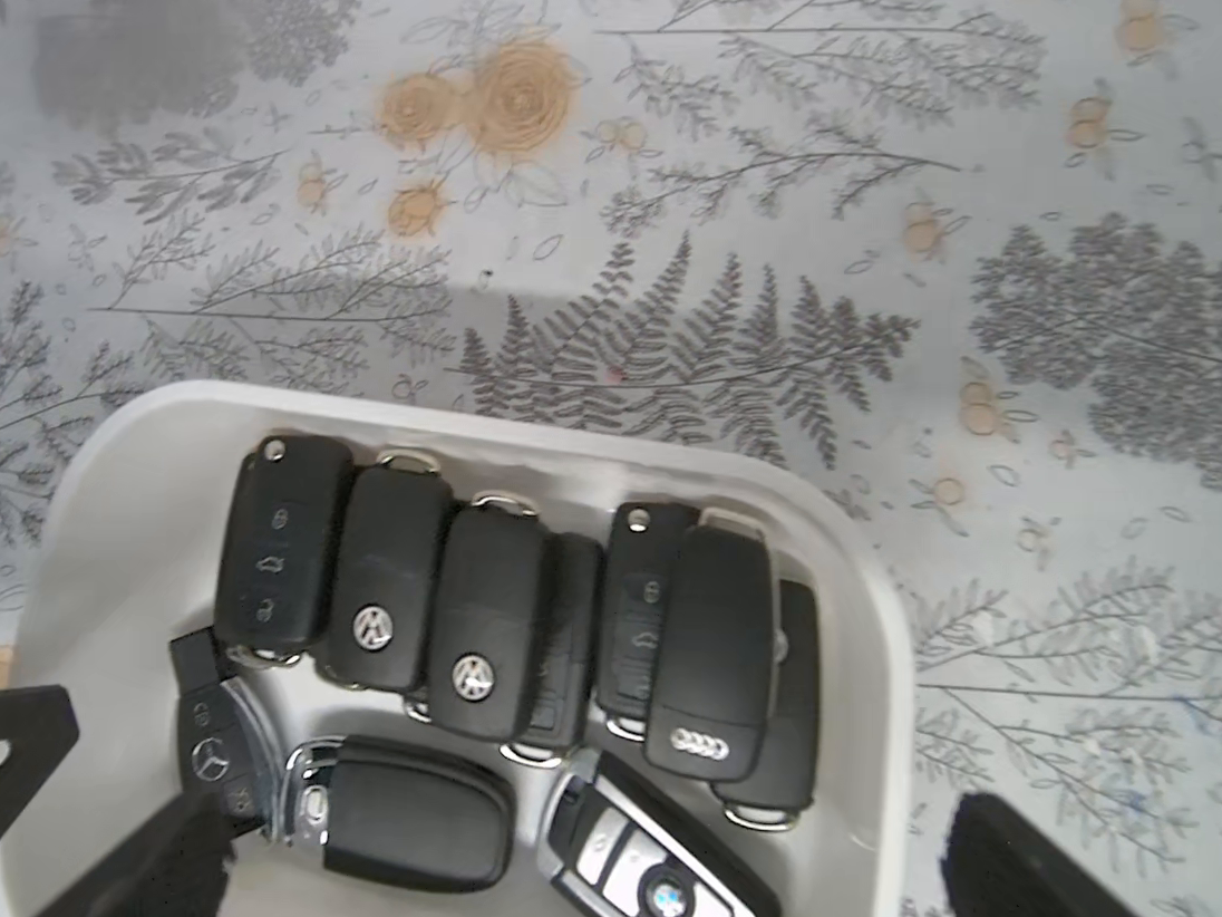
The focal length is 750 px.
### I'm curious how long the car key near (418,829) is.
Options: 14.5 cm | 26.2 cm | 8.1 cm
8.1 cm

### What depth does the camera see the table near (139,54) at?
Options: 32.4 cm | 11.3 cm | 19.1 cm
32.4 cm

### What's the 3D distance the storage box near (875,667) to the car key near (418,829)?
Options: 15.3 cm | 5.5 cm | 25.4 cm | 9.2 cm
15.3 cm

